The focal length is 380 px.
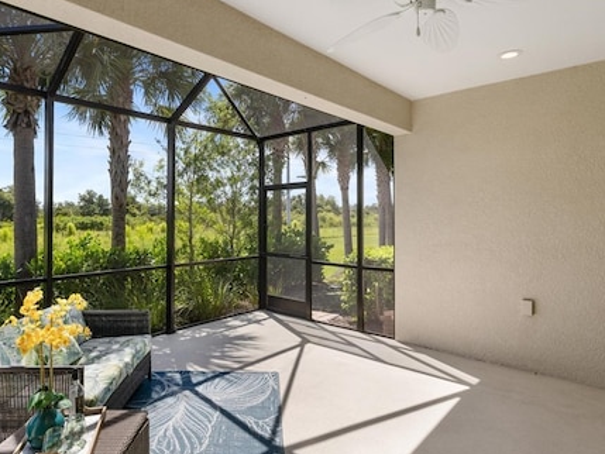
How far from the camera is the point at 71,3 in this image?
168 centimetres

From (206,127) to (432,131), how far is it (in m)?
2.85

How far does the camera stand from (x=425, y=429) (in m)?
2.83

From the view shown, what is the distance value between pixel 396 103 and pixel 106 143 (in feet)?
11.2

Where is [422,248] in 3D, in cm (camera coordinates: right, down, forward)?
(134, 25, 470)

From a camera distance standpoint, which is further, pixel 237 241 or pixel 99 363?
pixel 237 241

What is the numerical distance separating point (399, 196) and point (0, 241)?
442 cm

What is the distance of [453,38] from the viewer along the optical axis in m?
2.47

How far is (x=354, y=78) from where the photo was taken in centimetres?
370

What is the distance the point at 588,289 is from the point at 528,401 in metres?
1.18

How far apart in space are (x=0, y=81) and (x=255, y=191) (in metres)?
3.60

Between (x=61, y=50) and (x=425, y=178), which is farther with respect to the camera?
(x=425, y=178)

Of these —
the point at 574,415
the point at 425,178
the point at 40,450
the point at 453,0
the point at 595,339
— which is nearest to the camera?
the point at 40,450

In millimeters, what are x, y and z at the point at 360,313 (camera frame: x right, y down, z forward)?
(702, 1114, 5128)

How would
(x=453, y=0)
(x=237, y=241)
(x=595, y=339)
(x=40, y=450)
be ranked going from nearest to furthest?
(x=40, y=450)
(x=453, y=0)
(x=595, y=339)
(x=237, y=241)

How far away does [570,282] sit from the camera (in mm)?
3894

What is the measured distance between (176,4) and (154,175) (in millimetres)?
3085

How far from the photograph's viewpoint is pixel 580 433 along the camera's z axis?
2938mm

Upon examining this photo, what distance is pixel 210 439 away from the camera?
2.50m

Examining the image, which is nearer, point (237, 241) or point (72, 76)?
point (72, 76)

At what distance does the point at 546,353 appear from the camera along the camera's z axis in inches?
157

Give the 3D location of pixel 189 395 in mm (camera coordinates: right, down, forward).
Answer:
(-934, 1377, 3062)

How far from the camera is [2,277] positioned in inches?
135
